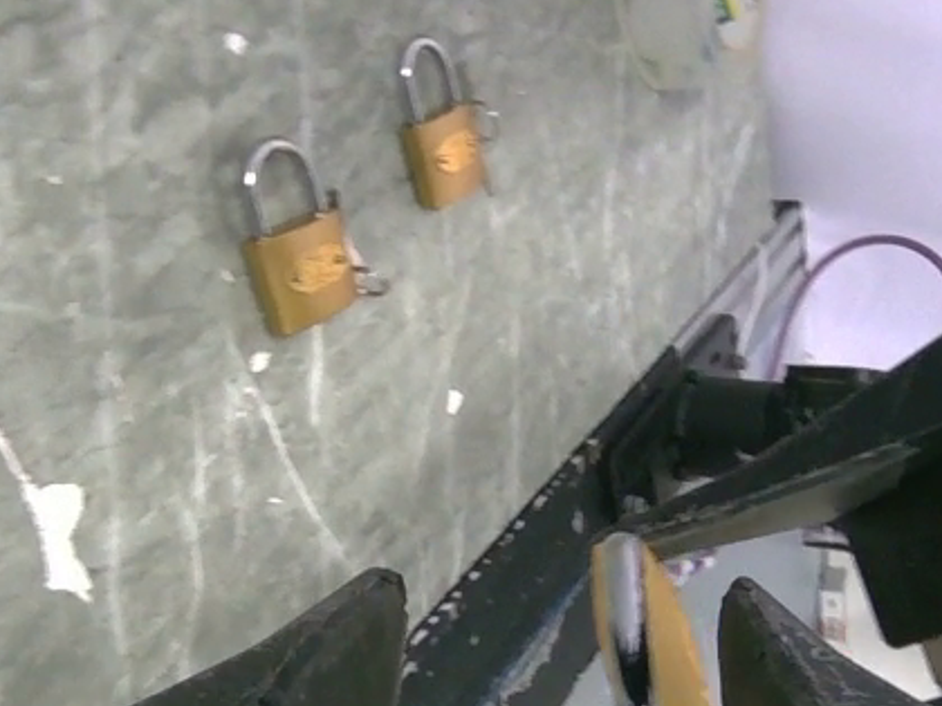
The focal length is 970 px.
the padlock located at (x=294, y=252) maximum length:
5.9 cm
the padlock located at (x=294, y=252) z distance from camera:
30.4 cm
